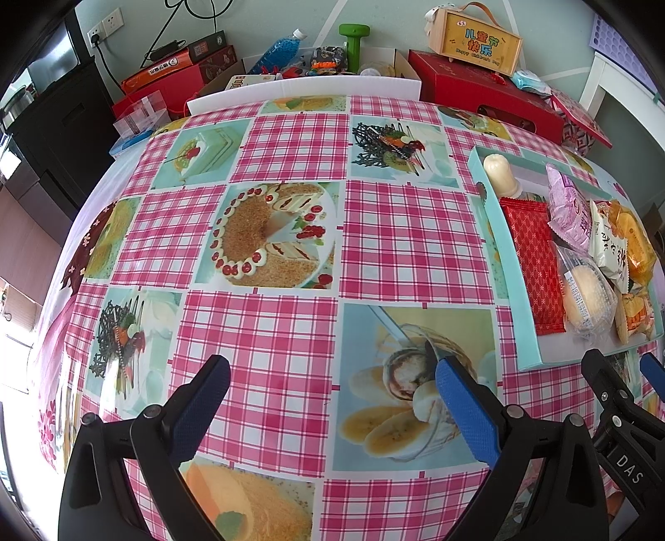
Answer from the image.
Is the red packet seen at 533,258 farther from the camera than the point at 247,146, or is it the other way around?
That's the point at 247,146.
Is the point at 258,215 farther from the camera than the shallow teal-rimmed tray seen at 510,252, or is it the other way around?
That's the point at 258,215.
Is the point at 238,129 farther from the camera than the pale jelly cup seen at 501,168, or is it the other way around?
That's the point at 238,129.
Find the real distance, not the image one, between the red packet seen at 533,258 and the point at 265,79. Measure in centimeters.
Approximately 56 cm.
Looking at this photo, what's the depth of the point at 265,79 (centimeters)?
Maybe 39 cm.
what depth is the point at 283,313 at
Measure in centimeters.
About 18 cm.
